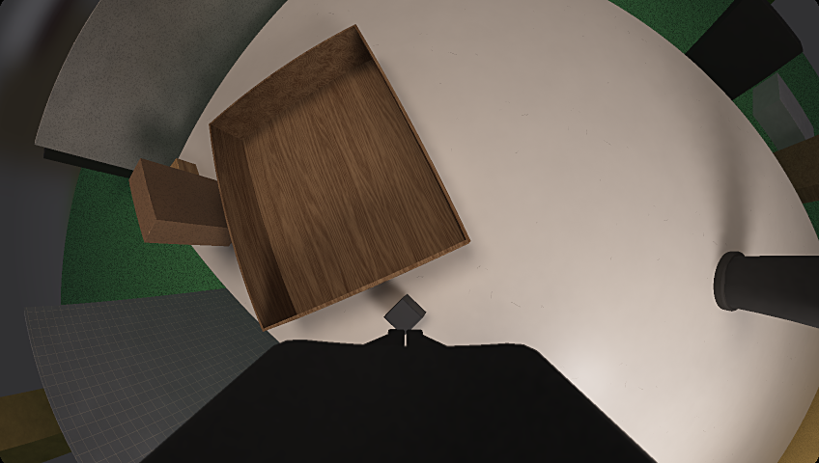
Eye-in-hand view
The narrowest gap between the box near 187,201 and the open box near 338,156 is 41mm.
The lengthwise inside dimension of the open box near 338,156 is 286mm.
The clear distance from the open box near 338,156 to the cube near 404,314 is 23mm.
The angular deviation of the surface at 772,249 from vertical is 90°.
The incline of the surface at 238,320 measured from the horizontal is 90°.
